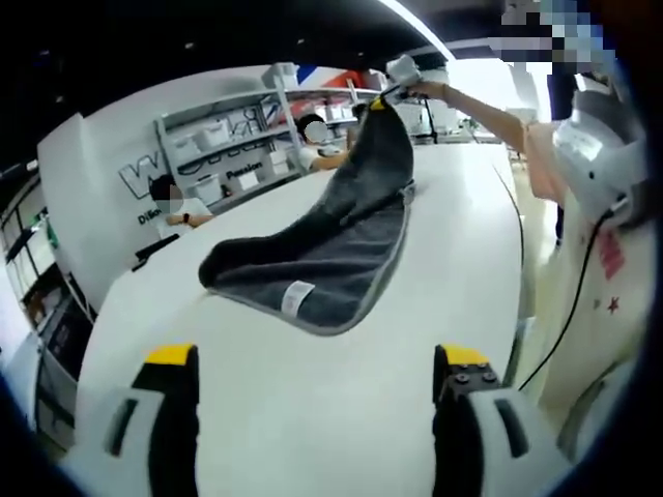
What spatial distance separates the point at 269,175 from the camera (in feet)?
9.078

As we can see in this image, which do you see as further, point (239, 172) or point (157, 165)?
point (239, 172)

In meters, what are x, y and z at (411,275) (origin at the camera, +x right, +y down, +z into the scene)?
(0.113, 0.036, 0.268)

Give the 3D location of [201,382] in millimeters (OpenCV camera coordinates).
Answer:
(-143, 155, 188)

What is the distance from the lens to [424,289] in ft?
0.785

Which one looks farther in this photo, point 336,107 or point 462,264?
point 336,107

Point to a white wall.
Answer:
(94, 155)

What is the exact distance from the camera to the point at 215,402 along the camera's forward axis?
6.40 inches

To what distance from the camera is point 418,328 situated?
194 millimetres

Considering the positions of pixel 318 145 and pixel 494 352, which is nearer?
pixel 494 352

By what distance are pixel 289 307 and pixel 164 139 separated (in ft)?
7.739

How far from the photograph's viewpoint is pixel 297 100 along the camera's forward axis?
3380 mm

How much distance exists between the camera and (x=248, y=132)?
116.64 inches

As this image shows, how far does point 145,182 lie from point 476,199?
3075 mm

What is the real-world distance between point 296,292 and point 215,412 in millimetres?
180

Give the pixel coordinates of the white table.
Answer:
[311,383]

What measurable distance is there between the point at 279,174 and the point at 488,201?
2.640 metres

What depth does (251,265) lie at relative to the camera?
0.357m

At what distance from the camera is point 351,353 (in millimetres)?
193
